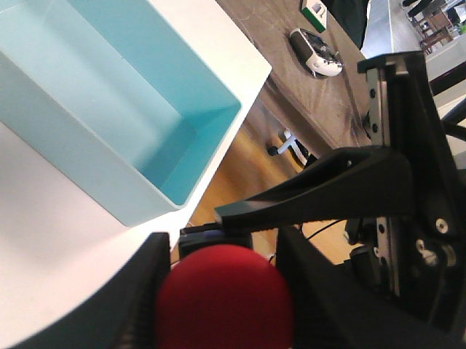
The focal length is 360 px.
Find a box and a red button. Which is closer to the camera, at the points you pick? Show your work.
Box: pixel (110, 182), depth ~ 38.4 cm
Red button: pixel (224, 294), depth ~ 9.4 cm
Depths: 9.4 < 38.4
Closer: red button
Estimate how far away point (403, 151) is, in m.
0.160
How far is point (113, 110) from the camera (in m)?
0.503
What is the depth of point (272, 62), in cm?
103.1
